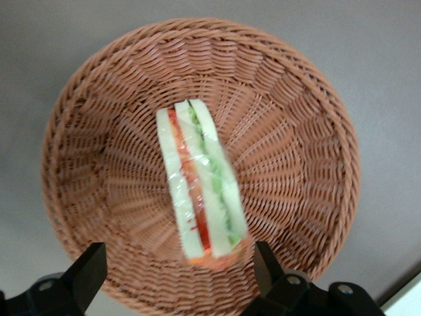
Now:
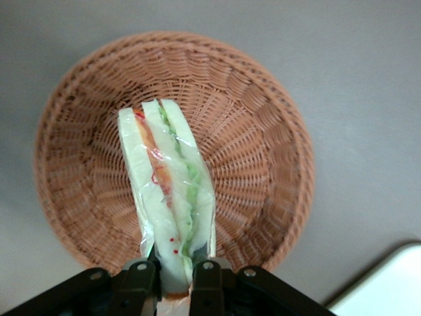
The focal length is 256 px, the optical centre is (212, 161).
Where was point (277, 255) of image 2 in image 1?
[321, 264]
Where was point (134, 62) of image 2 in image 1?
[151, 57]
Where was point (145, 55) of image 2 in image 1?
[164, 47]
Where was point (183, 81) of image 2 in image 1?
[204, 76]
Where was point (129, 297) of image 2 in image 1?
on the gripper
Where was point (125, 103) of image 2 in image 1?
[141, 104]
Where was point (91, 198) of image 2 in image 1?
[105, 212]
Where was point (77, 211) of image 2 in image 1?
[91, 228]
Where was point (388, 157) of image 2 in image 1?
out of view
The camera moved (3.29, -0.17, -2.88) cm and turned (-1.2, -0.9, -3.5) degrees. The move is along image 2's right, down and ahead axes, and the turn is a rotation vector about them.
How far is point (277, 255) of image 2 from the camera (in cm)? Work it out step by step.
Same point in image 1: (321, 264)
Lens distortion: small
Corrected for the turn = (321, 264) rotated by (1.2, 0.9, 3.5) degrees = (318, 265)
Parallax in x = 318 - 277 = 41 px
Pixels from centre = 318 - 212 = 106 px
Depth = (focal length * move right - pixels from centre * move ahead) / parallax = (256 * 3.29 - 106 * (-2.88)) / 41 = (842.24 - (-305.28)) / 41 = 1147.52 / 41 = 28.0 cm
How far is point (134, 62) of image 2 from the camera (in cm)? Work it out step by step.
Same point in image 1: (151, 57)
Lens distortion: small
Corrected for the turn = (151, 57) rotated by (1.2, 0.9, 3.5) degrees = (161, 48)
Parallax in x = 161 - 134 = 27 px
Pixels from centre = 161 - 212 = -51 px
Depth = (focal length * move right - pixels from centre * move ahead) / parallax = (256 * 3.29 - (-51) * (-2.88)) / 27 = (842.24 - 146.88) / 27 = 695.36 / 27 = 25.8 cm
